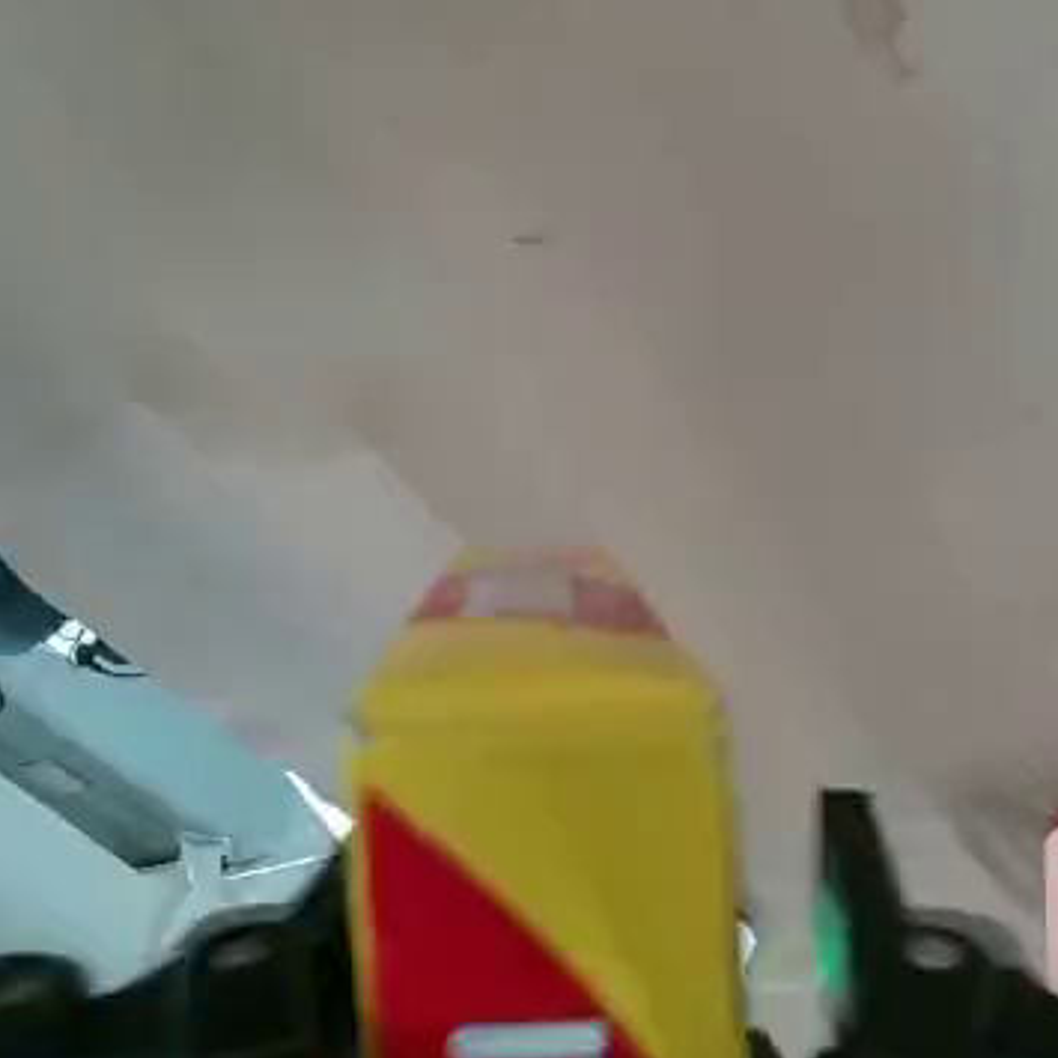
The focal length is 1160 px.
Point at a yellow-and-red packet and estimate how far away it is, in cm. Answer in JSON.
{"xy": [543, 865], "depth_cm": 10.8}
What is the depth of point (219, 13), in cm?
52.5
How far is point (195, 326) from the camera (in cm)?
65.5
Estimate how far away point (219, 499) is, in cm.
75.1
